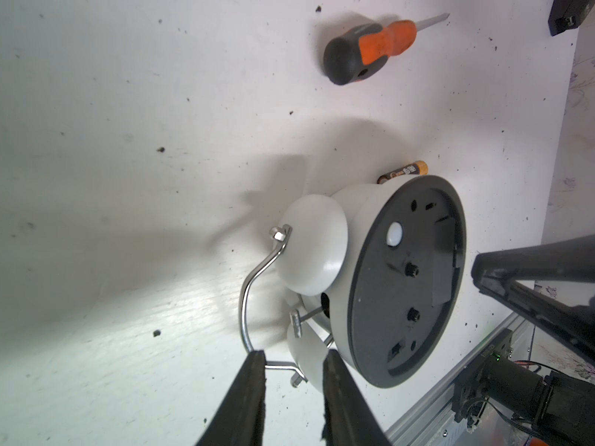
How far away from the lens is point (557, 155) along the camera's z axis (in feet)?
1.805

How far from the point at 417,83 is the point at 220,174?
17.9cm

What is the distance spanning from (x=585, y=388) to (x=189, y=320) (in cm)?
49.5

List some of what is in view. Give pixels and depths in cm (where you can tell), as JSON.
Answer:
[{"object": "battery", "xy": [408, 169]}, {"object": "alarm", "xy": [398, 290], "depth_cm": 14.0}]

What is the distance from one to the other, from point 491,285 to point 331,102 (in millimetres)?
136

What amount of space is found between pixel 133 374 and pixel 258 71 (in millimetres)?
151

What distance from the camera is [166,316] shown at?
12.2 cm

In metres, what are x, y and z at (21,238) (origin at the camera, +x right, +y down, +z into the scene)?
(-0.099, 0.005, 0.089)

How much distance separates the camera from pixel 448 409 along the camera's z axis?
0.366 metres

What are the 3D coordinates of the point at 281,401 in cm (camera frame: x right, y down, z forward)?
(-1.1, 11.6, 17.5)

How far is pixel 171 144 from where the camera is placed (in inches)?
4.35

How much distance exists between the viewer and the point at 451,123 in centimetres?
24.6

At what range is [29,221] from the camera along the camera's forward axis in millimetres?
89

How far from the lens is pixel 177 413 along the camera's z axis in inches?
5.24

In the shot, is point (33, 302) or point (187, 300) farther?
point (187, 300)

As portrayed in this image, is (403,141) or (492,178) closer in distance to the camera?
(403,141)

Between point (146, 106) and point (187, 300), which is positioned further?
point (187, 300)

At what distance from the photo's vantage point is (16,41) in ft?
0.263
